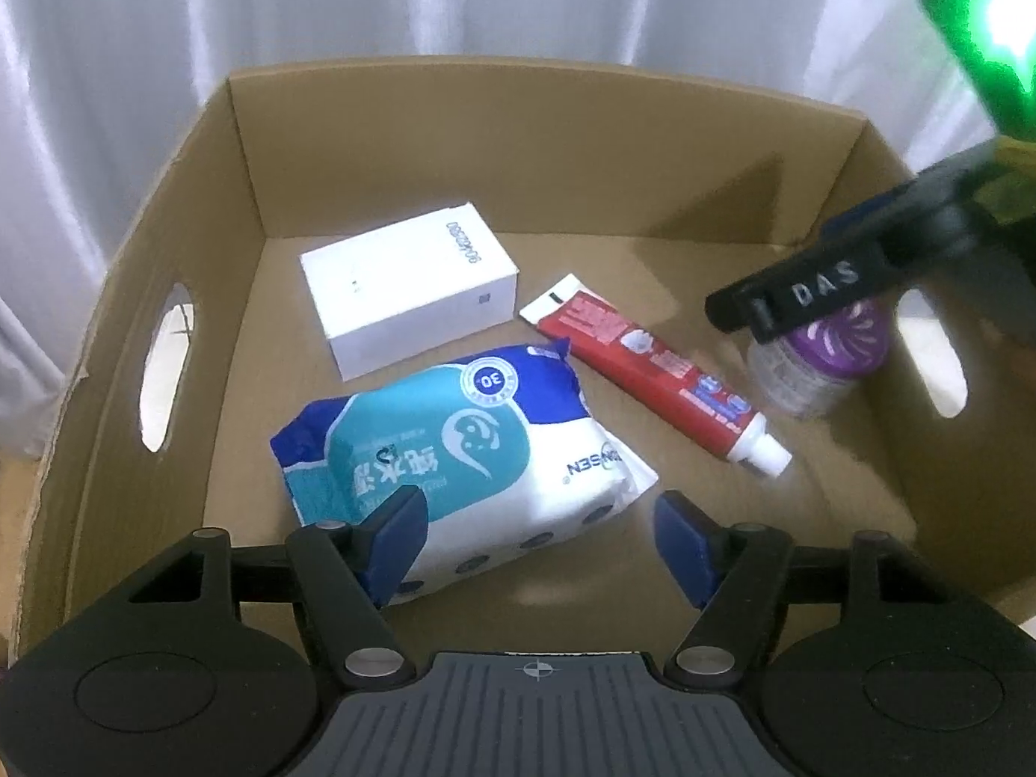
If I flick the purple lid sideways toward whichever left-or-right border of the image is farthest, does it go left or right?
A) right
B) left
B) left
Which image direction, right or left, takes a centred tool toward the red toothpaste tube?
A) right
B) left
A) right
